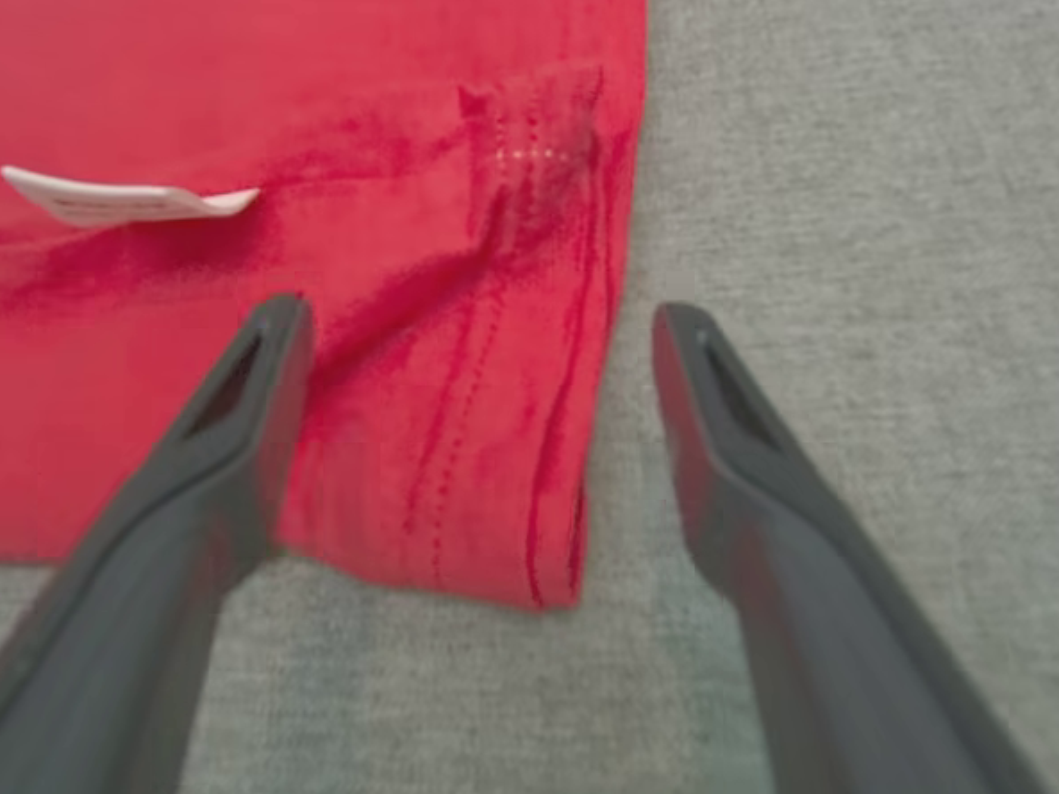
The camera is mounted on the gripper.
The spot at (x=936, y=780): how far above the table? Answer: It's 5.4 centimeters up.
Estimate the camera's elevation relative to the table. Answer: The camera is at 12.4 centimeters.
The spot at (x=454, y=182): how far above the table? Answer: It's 1.5 centimeters up.
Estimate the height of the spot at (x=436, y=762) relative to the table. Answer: It's 0.0 centimeters up.
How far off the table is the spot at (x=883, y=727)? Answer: Its height is 5.2 centimeters.
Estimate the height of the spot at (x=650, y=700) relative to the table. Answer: It's 0.0 centimeters up.
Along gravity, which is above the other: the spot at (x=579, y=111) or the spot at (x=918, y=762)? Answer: The spot at (x=918, y=762) is higher.
